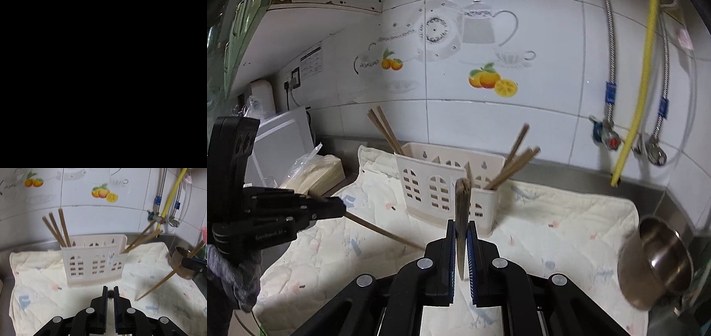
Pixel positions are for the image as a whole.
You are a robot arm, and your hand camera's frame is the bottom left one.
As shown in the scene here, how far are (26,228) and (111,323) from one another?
39.3 cm

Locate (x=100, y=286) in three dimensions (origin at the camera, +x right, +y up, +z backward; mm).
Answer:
(-10, -112, -332)

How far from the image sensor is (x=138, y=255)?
48.5cm

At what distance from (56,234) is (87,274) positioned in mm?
152

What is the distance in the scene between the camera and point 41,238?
335 mm

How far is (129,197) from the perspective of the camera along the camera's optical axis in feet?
1.230

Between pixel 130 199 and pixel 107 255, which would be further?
pixel 130 199

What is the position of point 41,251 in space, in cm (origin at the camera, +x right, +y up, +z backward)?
(-21.1, 0.7, -32.3)

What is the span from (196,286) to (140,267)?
312 millimetres

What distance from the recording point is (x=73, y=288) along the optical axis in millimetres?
313

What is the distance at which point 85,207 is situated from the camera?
1.127ft

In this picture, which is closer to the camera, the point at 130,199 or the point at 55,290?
the point at 55,290

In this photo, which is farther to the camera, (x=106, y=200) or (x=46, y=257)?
(x=106, y=200)

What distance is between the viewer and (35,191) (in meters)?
0.246

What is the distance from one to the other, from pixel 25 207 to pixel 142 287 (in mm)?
480

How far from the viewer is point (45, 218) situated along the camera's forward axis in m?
0.181

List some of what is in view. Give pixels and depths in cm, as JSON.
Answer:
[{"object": "quilt", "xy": [43, 289], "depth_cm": 28.8}]

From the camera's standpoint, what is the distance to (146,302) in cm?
28.7
